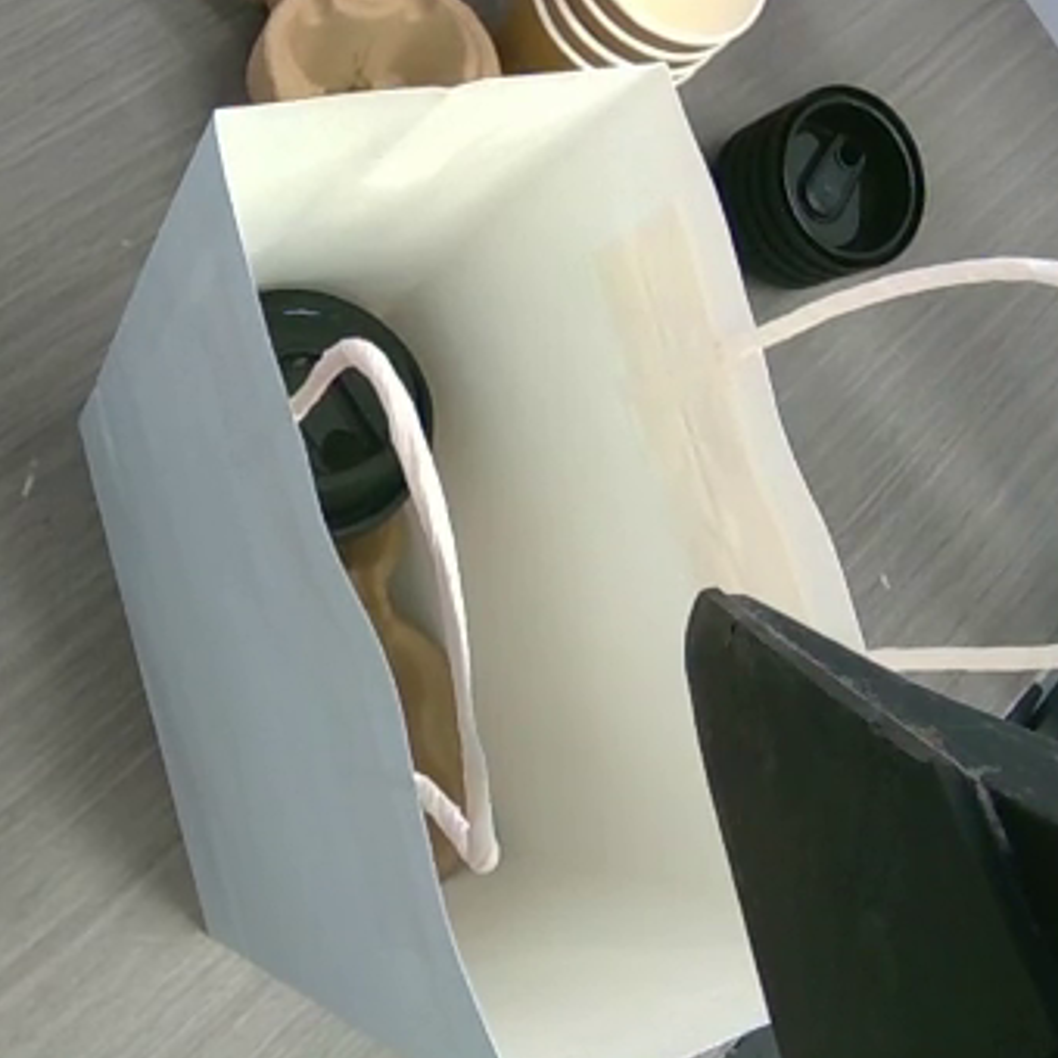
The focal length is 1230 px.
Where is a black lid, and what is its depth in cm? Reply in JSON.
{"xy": [362, 483], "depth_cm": 38.1}
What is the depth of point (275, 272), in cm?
38.8
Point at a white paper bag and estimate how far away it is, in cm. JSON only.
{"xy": [527, 225], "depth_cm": 34.8}
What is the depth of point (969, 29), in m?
0.730
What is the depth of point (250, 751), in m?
0.343
